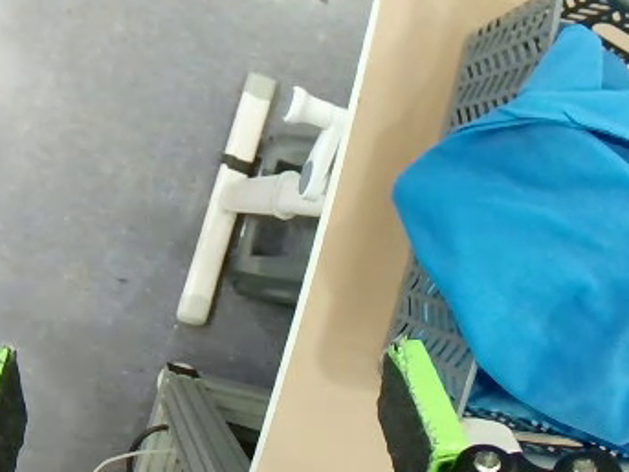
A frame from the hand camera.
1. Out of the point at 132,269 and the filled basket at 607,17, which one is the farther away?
The point at 132,269
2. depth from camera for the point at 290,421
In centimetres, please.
Approximately 46.7 centimetres
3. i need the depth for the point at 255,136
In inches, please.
Approximately 50.0 inches
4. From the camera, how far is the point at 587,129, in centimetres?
Approximately 32.7 centimetres
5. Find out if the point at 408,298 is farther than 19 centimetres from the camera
Yes
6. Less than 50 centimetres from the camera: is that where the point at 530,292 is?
Yes
